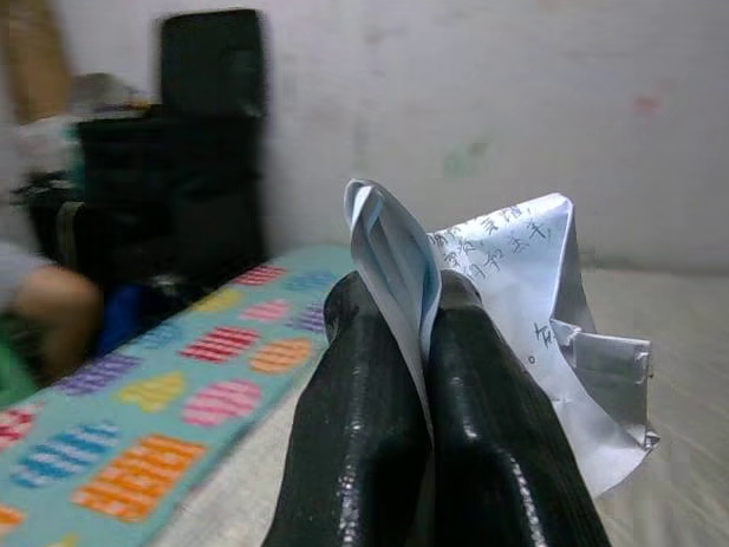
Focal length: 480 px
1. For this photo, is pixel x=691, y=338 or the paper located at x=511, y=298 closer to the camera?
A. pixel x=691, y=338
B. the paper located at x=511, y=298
B
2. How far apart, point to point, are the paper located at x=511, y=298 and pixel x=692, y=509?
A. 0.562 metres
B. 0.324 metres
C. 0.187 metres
A
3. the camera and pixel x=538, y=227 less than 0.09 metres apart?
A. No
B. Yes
A
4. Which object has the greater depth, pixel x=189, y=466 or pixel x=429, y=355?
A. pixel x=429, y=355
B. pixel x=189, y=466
B
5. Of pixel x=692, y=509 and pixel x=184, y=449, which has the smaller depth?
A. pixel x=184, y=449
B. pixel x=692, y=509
B
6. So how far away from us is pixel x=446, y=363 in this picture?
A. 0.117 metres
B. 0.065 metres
B
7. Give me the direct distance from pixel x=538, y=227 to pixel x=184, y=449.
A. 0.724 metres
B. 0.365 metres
A
